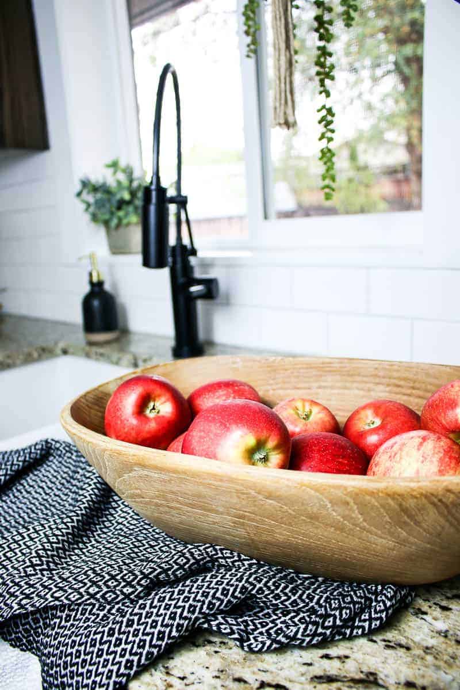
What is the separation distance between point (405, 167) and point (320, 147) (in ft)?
0.92

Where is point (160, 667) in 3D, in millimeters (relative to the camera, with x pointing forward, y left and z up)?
(456, 56, -260)

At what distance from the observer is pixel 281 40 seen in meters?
1.08

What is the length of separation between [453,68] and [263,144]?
63cm

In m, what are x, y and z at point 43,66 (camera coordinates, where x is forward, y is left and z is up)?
(2.12, 0.70, 1.04)

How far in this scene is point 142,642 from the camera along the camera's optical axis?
0.46 m

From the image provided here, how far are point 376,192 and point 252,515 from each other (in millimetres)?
1399

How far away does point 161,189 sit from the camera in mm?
1322

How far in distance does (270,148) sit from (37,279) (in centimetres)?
133

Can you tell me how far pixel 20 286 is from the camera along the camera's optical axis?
265cm

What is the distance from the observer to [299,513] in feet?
1.49

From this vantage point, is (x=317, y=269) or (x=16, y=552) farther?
(x=317, y=269)

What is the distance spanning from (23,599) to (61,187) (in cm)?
193

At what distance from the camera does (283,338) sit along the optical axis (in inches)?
62.9

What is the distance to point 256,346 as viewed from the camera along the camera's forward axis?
5.50 ft

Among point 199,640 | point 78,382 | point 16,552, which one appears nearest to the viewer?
point 199,640

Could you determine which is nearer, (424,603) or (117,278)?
(424,603)

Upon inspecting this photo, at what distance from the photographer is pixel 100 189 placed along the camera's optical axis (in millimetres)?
1947

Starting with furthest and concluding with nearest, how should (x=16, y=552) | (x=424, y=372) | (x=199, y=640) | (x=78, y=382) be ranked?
1. (x=78, y=382)
2. (x=424, y=372)
3. (x=16, y=552)
4. (x=199, y=640)

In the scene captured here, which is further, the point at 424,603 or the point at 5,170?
the point at 5,170

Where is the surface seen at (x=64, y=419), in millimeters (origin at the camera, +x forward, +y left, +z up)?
(622, 182, -82)

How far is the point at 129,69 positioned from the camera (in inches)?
82.4

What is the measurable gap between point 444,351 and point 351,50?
0.81 meters
